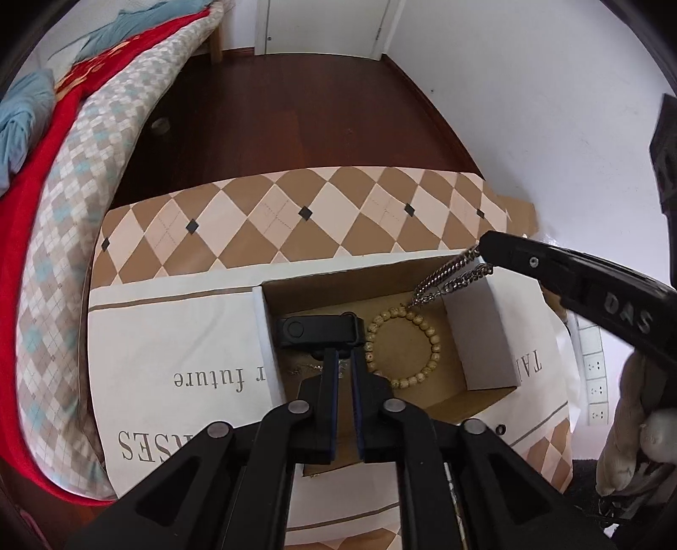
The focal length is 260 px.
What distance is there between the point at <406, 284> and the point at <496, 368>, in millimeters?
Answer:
113 mm
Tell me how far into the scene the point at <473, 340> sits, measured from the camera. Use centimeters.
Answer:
21.7 cm
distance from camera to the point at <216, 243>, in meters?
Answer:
0.233 m
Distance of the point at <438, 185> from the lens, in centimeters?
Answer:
32.0 cm
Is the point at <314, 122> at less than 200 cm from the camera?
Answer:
Yes
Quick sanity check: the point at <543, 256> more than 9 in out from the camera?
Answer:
No
